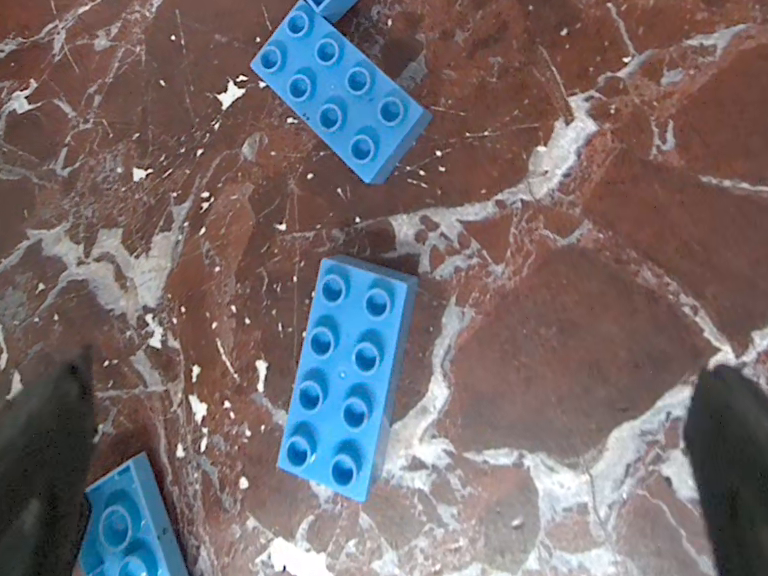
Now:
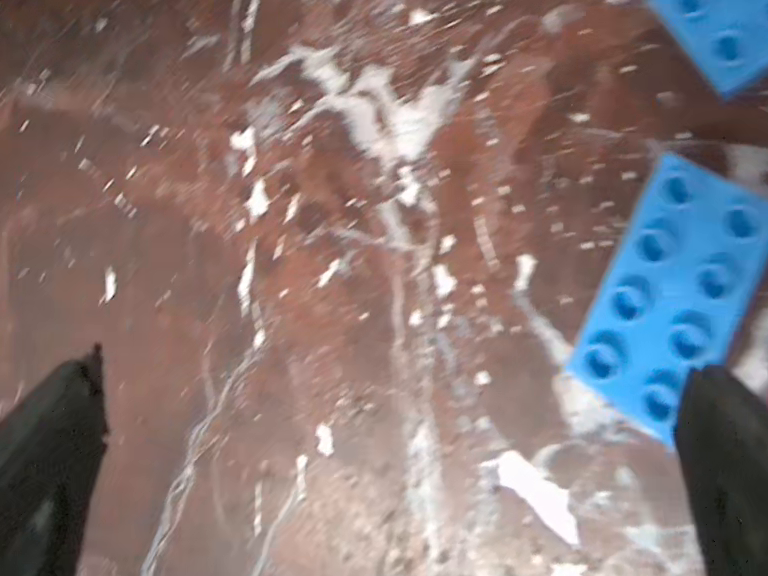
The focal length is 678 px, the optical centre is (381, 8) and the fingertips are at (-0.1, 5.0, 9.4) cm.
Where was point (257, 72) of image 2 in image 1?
out of view
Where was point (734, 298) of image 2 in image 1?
[384, 364]
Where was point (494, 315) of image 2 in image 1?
[243, 423]
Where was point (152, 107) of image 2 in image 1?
out of view
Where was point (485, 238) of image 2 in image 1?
[225, 356]
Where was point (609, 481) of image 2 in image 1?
[355, 529]
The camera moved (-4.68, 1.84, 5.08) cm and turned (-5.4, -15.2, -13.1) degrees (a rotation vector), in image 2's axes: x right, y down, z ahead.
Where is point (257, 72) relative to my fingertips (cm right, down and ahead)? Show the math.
In image 1: out of view, so can't triangulate
Depth by eye ≈ 28.3 cm
Right of the camera ≈ -5.2 cm
Down from the camera ≈ 2.5 cm
From the fingertips = (right, down, depth) − fingertips = (-5.2, 2.5, 28.3) − (-0.1, 5.0, 9.4) = (-5.1, -2.5, 18.9) cm
Between the fingers? no
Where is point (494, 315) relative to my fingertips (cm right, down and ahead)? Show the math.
In image 1: (243, 423)
Lens distortion: small
With the camera's turn undone = (243, 423) rotated by (5.4, 15.2, 13.1) degrees = (350, 310)
Parallax in x = 350 − 494 = -144 px
Pixels from centre = 350 − 381 = -31 px
Depth = (focal length × move right − pixels from centre × move ahead) / parallax = (678 × (-4.68) − (-31) × 5.08) / (-144) = (-3173.04 − (-157.48)) / (-144) = -3015.56 / (-144) = 20.9 cm
Right of the camera ≈ 3.5 cm
Down from the camera ≈ 8.9 cm
From the fingertips = (right, down, depth) − fingertips = (3.5, 8.9, 20.9) − (-0.1, 5.0, 9.4) = (3.6, 3.9, 11.5) cm
Between the fingers? no
